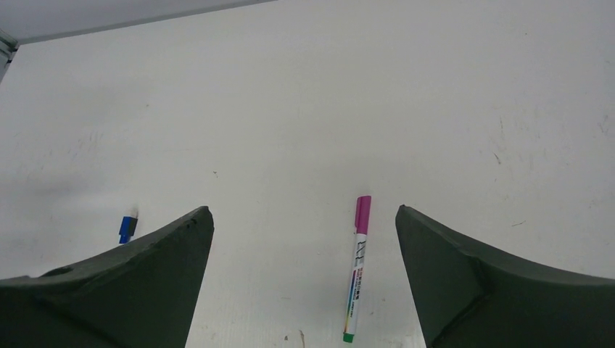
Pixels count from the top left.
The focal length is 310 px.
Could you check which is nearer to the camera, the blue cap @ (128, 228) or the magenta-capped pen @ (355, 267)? Closer: the magenta-capped pen
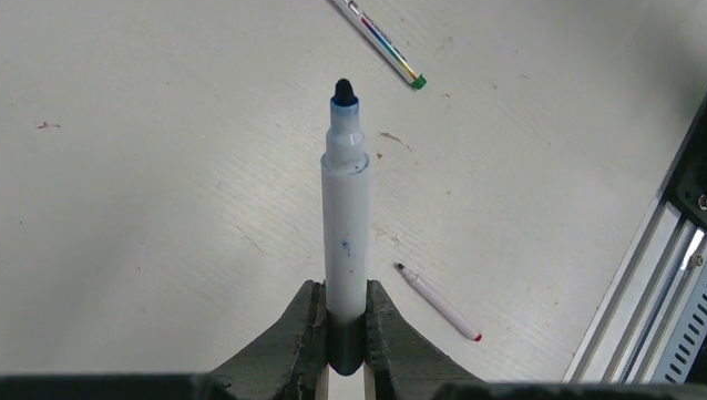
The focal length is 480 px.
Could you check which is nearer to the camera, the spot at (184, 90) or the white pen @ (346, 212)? Closer: the white pen @ (346, 212)
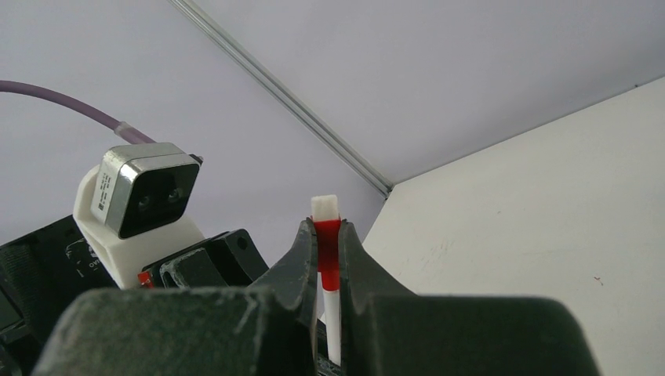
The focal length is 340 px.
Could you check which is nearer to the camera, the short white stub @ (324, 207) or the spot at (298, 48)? Closer: the short white stub @ (324, 207)
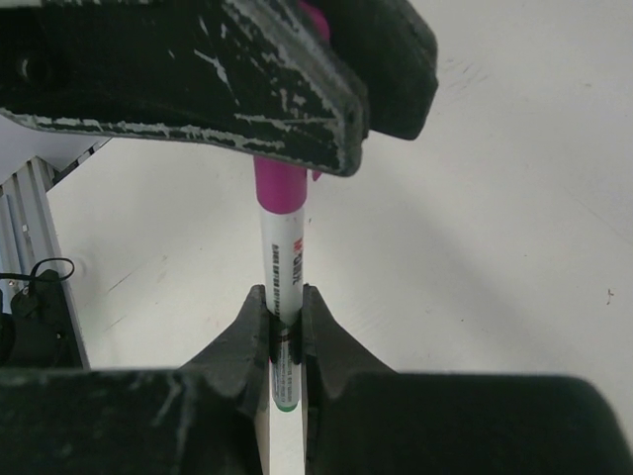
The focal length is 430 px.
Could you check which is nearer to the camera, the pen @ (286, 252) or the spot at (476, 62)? Closer: the pen @ (286, 252)
